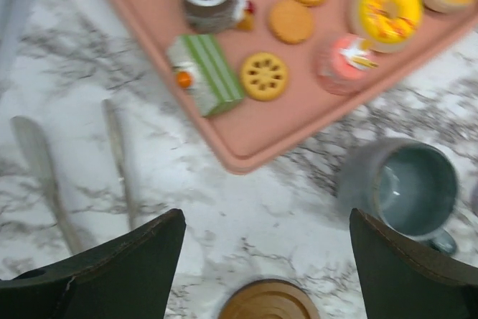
<question>Does the donut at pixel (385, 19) fall inside the left half of the frame?</question>
<answer>no</answer>
<question>Quick one, camera's view: which side of the donut is closer to the gripper, right or left?</question>
<answer>left</answer>
